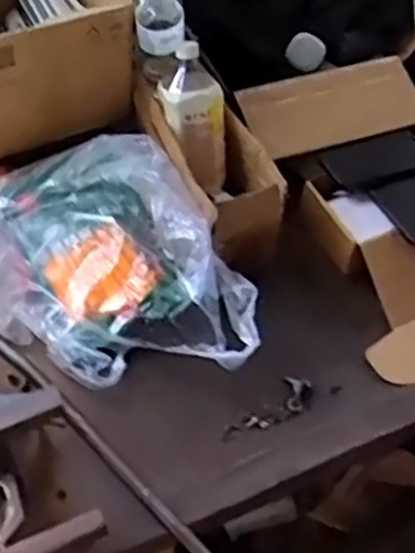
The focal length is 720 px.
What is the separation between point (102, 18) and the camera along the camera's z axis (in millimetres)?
943

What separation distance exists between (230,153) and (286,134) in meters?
0.129

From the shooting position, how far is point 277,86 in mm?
1095

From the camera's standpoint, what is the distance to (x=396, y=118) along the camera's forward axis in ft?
3.727

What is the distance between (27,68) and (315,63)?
1.466ft

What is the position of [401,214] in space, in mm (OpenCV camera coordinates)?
(264, -87, 1012)

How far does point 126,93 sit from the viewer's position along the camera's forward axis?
1059 mm

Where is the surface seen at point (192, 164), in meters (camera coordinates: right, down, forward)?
(-0.020, -0.157, 1.011)

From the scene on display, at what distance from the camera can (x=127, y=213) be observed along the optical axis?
0.979 m

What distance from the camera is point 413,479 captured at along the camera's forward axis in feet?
4.665

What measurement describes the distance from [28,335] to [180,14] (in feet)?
1.555

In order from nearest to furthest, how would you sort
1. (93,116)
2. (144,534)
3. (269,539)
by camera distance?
(144,534) → (93,116) → (269,539)

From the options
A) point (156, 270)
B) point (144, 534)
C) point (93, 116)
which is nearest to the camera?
point (144, 534)

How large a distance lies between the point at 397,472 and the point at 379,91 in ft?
2.304

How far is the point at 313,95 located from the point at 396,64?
0.152 m

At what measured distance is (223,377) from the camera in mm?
930

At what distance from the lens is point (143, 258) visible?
93.9 cm

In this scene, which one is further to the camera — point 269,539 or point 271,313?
point 269,539

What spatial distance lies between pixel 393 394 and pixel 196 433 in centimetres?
24.6

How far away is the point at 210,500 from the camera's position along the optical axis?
0.839 meters

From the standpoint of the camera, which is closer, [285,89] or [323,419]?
[323,419]

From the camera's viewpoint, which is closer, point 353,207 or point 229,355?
point 229,355

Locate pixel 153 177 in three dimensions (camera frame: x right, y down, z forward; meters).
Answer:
(-0.070, -0.128, 0.923)
